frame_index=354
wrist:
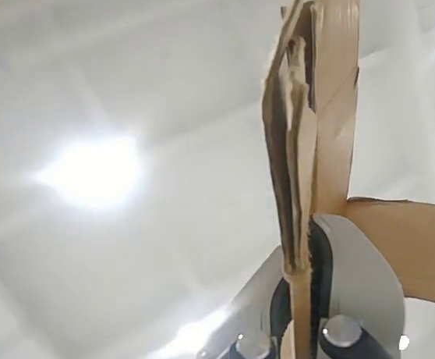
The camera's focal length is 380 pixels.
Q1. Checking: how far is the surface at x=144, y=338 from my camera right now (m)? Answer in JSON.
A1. {"estimate_m": 4.3}

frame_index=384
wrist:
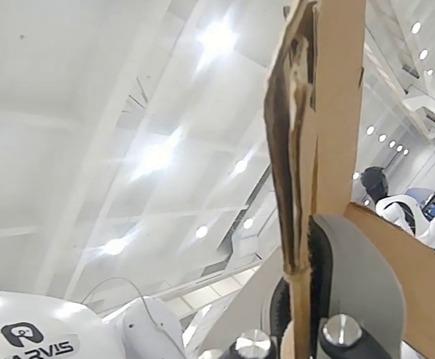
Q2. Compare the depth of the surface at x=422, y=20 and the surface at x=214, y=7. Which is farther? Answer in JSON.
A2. {"estimate": "surface at x=422, y=20"}

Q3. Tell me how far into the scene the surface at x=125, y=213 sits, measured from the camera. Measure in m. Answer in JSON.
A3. {"estimate_m": 5.3}

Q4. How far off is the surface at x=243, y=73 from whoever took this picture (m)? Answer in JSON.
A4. {"estimate_m": 5.3}

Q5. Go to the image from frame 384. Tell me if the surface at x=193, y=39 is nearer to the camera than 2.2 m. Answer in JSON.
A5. {"estimate": false}

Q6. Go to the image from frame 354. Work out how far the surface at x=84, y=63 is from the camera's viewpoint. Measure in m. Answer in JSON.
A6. {"estimate_m": 4.5}

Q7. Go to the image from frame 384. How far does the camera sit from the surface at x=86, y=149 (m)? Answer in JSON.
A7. {"estimate_m": 4.3}

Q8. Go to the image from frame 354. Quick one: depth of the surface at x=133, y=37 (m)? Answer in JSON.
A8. {"estimate_m": 4.6}

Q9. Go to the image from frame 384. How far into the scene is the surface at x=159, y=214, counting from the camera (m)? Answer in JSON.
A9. {"estimate_m": 5.6}

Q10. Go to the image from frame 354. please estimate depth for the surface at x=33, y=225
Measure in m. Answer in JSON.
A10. {"estimate_m": 4.2}

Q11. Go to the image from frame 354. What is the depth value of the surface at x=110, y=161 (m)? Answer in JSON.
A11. {"estimate_m": 4.4}

